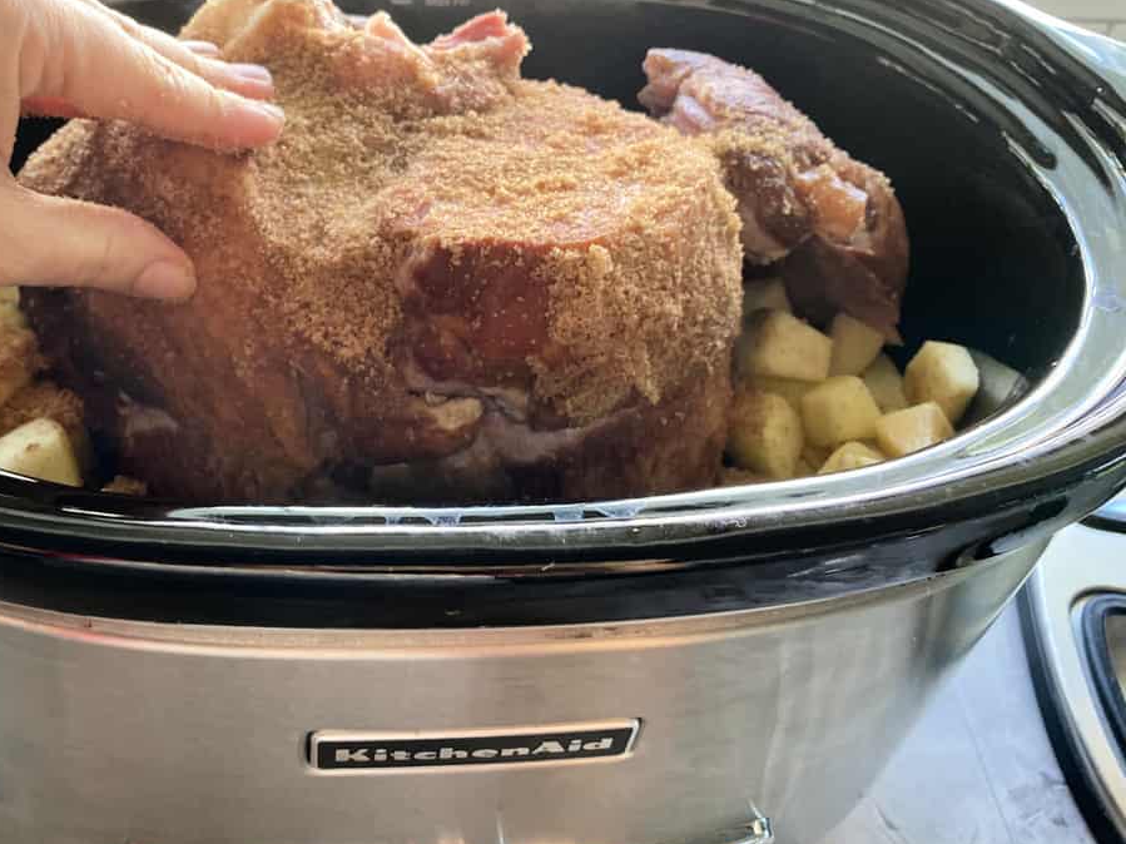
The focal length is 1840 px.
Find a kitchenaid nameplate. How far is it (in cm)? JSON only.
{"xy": [466, 746], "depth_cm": 44.7}
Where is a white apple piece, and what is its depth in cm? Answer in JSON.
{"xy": [34, 452], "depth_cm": 51.5}
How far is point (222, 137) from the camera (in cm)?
49.5
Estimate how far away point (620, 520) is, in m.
0.406
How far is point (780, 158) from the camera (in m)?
0.551
